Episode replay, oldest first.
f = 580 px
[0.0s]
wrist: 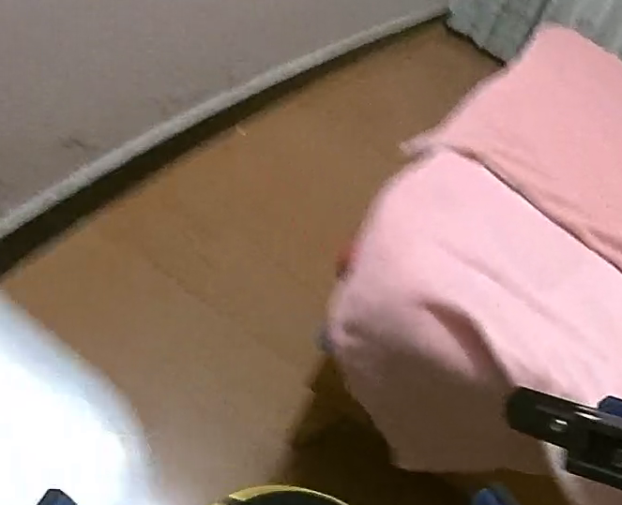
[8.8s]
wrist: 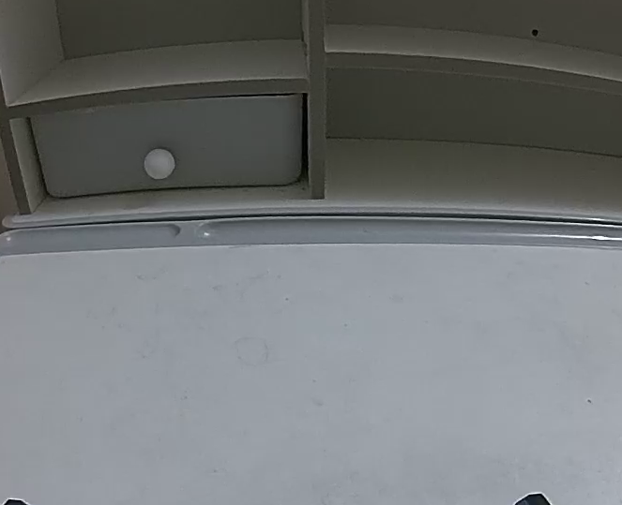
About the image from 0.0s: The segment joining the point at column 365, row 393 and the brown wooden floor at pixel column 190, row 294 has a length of 53.5 centimeters.
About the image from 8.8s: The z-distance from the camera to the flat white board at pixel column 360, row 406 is 28.2 centimeters.
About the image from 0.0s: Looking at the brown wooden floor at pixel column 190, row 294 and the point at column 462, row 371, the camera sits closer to the point at column 462, row 371.
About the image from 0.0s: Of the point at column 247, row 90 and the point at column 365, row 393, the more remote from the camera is the point at column 247, row 90.
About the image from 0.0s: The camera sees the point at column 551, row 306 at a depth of 59.7 centimeters.
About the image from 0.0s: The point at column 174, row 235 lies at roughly 111.8 centimeters from the camera.
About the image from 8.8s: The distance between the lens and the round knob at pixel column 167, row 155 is 45.3 centimeters.
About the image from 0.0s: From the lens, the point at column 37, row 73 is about 77.9 centimeters away.
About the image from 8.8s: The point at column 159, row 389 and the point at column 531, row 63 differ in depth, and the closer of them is the point at column 159, row 389.
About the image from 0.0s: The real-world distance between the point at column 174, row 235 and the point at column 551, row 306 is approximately 75.1 centimeters.
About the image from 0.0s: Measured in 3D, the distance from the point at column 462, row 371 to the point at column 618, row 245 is 45.5 centimeters.
